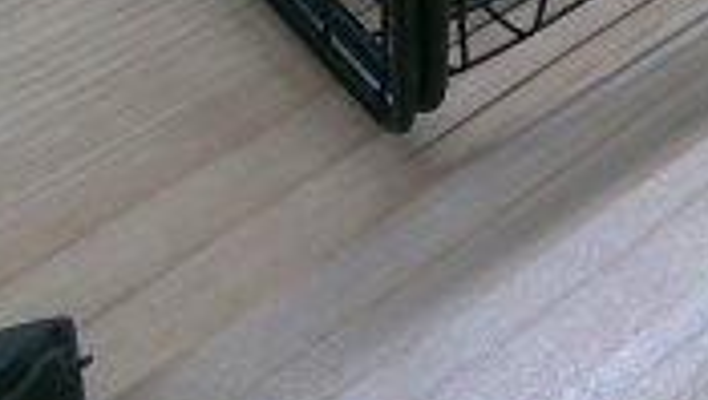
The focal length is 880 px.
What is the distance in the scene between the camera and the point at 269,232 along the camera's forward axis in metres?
0.116

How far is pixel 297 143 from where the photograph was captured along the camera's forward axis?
124 mm

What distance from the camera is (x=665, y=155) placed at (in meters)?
0.118

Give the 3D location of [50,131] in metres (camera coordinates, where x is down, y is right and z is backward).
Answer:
(-0.009, -0.042, -0.129)

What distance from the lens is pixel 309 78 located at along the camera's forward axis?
130 millimetres

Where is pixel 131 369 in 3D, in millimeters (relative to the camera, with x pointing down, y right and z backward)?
(21, -27, -107)

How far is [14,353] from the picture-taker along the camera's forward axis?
7.5 cm

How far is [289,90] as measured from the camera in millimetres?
129

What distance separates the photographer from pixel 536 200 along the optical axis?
0.380 ft

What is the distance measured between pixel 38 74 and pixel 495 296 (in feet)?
0.245

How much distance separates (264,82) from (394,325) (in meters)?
0.043

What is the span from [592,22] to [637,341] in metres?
0.052

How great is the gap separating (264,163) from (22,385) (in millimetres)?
56

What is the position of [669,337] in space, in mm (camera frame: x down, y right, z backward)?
(17, 39, -103)

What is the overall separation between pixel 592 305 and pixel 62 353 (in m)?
0.062

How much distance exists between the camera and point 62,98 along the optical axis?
0.132 m

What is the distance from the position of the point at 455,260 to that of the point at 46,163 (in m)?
0.058

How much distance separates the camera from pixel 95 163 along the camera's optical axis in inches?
4.92
